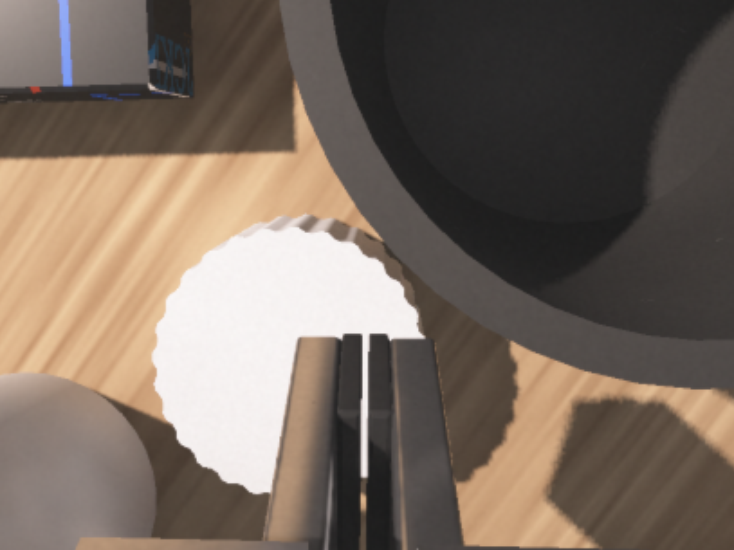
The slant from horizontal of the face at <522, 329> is 0°.
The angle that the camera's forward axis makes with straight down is 9°.
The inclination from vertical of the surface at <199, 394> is 90°.
